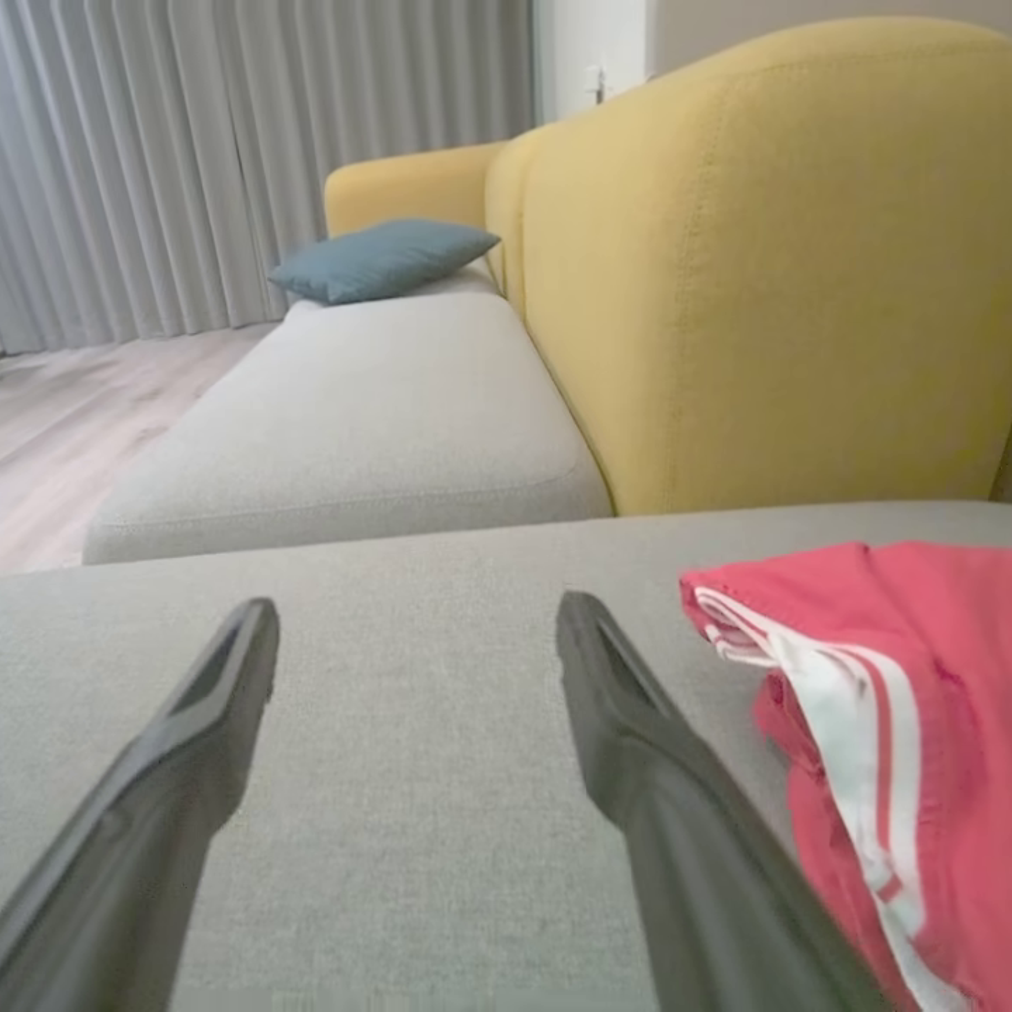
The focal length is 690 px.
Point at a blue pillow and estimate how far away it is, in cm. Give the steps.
Position in the image: (378, 262)
Opposite edges: (289, 290), (484, 230)
Apparent size = sqrt((484 - 289)**2 + (290 - 230)**2) = 204 px
Real size ~ 52.7 cm
Distance = focal length * real size / apparent size = 690 * 52.7 / 204 = 178.2 cm
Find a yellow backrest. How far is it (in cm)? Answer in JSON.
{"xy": [777, 243], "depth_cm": 50.2}
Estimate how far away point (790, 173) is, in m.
0.483
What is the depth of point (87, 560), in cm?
73.2
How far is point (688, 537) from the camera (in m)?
0.461
